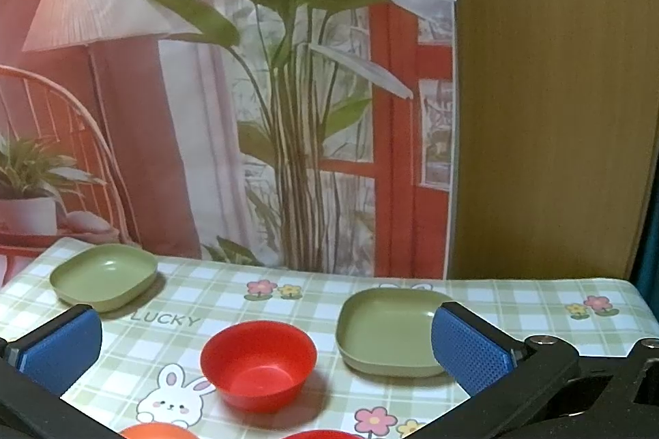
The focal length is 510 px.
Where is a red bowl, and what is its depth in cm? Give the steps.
Pixel: (257, 365)
Endpoints: (200, 367), (314, 367)
Size in pixels = 314 - 200 = 114 px
Actual size: about 11.7 cm
Distance from the camera = focal length * actual size / size in pixels = 510 * 11.7 / 114 = 52.3 cm
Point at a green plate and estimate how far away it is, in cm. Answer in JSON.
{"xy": [383, 331], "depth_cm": 59.4}
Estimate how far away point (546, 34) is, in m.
0.58
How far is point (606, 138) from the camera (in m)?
0.60
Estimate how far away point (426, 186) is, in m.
0.69
